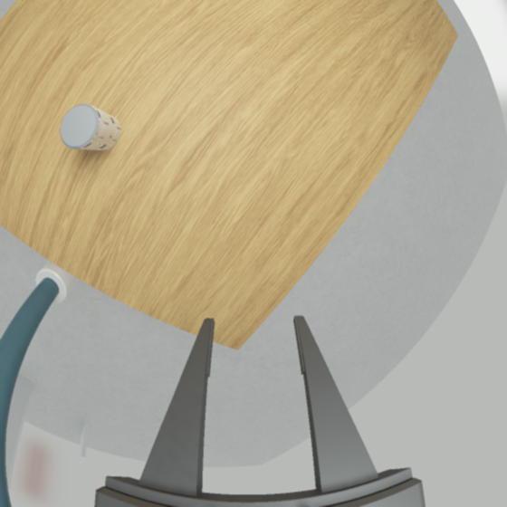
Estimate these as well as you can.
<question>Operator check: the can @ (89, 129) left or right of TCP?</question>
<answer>left</answer>
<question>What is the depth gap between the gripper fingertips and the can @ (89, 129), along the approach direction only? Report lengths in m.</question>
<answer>0.197 meters</answer>
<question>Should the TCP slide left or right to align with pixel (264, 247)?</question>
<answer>right</answer>
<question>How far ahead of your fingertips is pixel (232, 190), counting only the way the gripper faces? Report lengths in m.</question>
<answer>0.334 meters</answer>
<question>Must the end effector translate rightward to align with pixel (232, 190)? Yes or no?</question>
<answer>no</answer>
